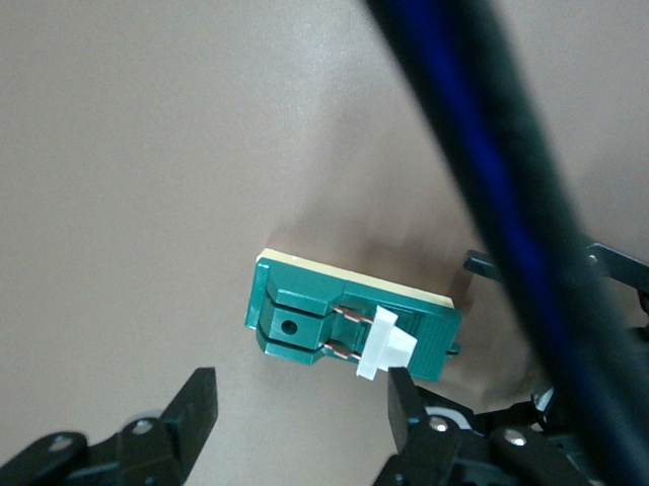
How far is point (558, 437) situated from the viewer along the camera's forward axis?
189 millimetres

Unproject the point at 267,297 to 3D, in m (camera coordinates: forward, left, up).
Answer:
(0.211, 0.032, -0.028)

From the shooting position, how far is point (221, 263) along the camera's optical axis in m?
0.250

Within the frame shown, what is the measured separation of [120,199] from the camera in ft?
0.801

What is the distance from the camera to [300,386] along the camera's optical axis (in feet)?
0.887

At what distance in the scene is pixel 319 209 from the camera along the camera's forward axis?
0.232 metres

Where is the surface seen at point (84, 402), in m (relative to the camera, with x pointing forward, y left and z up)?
(0.297, 0.185, -0.121)

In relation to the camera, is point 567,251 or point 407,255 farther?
point 407,255

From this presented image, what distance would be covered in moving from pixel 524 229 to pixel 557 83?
0.076 m

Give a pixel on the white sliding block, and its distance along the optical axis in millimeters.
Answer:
[386,344], 204 millimeters

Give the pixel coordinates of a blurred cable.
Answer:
(487, 201)

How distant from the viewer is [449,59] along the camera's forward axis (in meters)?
0.193

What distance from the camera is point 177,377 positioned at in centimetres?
28.0

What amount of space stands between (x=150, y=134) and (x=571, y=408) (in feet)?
0.879

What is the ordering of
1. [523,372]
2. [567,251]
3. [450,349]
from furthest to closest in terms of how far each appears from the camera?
[523,372]
[450,349]
[567,251]

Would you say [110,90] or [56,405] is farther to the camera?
[56,405]

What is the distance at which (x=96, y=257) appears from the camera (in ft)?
0.847

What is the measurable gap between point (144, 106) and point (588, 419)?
11.12 inches

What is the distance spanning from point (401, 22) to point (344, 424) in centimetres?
25.3
